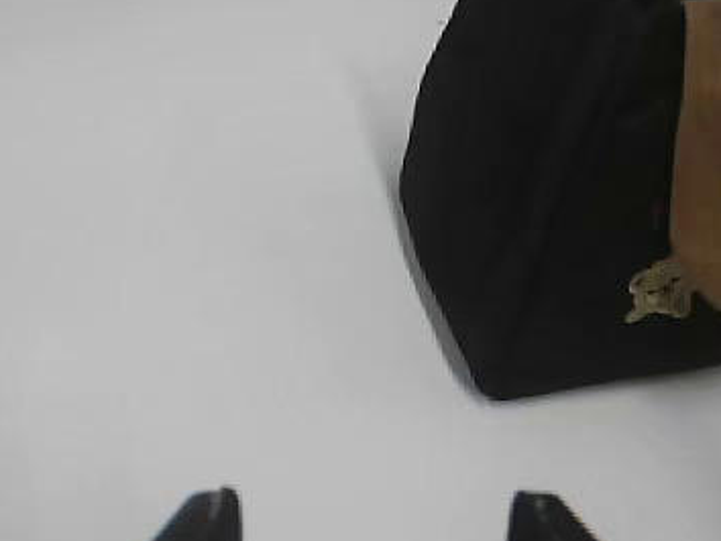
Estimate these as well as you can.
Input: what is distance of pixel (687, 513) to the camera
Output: 321 millimetres
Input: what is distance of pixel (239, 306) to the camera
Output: 368 millimetres
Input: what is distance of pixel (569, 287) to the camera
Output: 315 millimetres
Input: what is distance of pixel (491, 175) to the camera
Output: 326 millimetres
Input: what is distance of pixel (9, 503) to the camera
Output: 309 millimetres
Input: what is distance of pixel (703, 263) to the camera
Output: 309 millimetres
